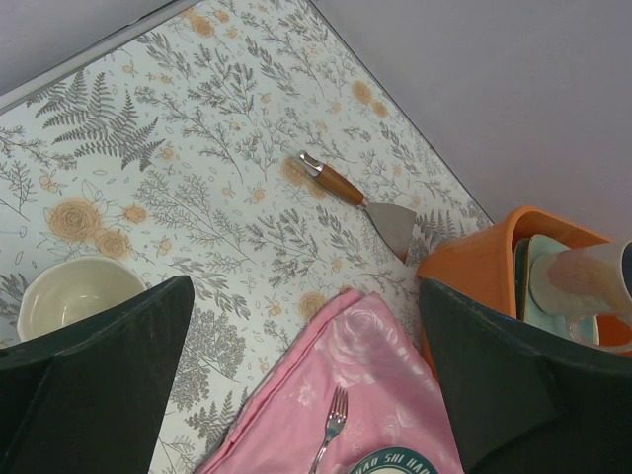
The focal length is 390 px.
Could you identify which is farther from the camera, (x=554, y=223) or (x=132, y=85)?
(x=554, y=223)

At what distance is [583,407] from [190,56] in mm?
530

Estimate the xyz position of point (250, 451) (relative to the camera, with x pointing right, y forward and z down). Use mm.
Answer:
(-59, 393, 216)

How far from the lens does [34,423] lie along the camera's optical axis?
0.215 feet

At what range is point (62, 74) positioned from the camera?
0.405 m

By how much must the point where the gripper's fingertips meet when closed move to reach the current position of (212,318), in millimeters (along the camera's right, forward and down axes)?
(-103, 274, 67)

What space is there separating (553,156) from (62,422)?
693 mm

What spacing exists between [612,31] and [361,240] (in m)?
0.390

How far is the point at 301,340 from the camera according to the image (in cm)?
45.9

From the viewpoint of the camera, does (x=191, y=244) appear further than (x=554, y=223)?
No

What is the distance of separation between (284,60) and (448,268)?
371 millimetres

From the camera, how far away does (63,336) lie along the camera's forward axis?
88mm

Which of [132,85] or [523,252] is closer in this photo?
[132,85]

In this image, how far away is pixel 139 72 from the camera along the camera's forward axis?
0.446 meters

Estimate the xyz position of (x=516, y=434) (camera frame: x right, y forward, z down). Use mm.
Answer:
(44, 80, 40)

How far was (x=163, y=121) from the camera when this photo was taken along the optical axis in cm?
44.6

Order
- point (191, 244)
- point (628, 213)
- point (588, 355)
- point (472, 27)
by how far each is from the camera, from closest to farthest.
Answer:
point (588, 355)
point (191, 244)
point (472, 27)
point (628, 213)

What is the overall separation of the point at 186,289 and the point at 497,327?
0.105m

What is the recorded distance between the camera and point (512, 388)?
0.267 ft

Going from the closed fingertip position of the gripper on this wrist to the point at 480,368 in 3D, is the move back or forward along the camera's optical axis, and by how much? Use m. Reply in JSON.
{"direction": "back", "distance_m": 0.053}

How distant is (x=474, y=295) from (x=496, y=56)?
342 millimetres

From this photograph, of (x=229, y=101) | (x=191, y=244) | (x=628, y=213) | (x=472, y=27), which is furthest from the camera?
(x=628, y=213)

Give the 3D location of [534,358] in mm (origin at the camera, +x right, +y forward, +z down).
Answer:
(44, 74, 23)

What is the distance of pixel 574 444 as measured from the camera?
0.212ft

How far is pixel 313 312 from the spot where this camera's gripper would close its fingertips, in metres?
0.343

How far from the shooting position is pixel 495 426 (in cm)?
8.9

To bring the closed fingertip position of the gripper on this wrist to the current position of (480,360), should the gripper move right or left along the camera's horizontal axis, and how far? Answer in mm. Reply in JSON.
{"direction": "right", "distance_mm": 45}
